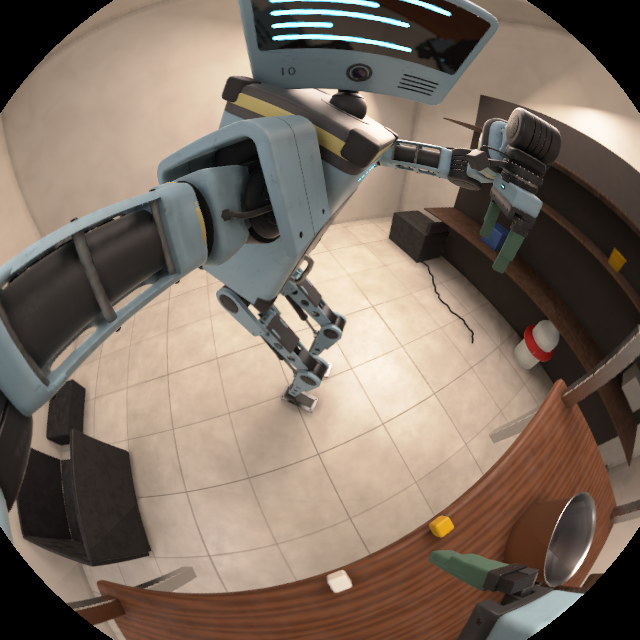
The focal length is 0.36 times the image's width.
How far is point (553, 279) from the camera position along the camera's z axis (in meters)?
1.038

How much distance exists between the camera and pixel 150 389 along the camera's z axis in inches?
46.45

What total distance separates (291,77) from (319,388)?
128.9 centimetres

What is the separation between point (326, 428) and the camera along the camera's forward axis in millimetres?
1107

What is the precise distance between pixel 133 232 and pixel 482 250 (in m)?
1.747

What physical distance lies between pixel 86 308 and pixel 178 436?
4.358ft

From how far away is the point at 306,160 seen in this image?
19.4 centimetres

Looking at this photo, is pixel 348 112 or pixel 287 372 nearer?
pixel 348 112

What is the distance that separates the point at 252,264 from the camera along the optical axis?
17.51 inches

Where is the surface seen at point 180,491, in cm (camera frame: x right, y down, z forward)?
(-74.2, 91.3, 81.8)

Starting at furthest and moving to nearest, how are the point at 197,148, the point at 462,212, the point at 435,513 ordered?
the point at 462,212 > the point at 435,513 > the point at 197,148

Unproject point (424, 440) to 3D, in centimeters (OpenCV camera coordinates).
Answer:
(56.9, 65.6, 104.1)

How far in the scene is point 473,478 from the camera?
2.820ft

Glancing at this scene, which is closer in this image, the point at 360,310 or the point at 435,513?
the point at 435,513

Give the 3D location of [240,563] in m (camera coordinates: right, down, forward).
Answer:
(-0.385, 1.179, 0.607)

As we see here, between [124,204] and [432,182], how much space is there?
2.668 metres

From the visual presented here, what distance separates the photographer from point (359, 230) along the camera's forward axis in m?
2.362

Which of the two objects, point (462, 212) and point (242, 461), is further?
point (462, 212)

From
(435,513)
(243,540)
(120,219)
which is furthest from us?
(435,513)

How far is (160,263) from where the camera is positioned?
0.144 metres

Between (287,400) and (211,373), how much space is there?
20.43 inches

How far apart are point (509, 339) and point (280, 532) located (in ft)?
6.829

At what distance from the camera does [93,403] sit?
1037mm
